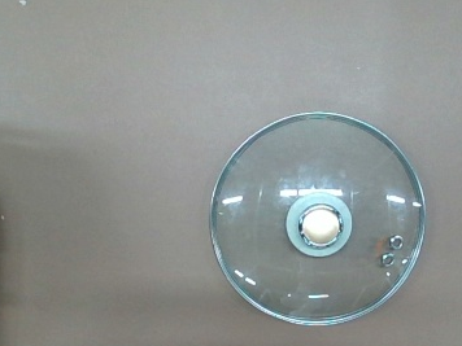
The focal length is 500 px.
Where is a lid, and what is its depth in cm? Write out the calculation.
Location: (318, 201)
Edge pixels: (210, 219), (423, 219)
Apparent size = 423 - 210 = 213 px
True size ≈ 23.9 cm
Depth = focal length × true size / apparent size = 500 × 23.9 / 213 = 56.1 cm
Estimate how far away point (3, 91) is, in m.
0.57
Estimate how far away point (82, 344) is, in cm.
60.7
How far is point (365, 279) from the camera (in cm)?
57.4
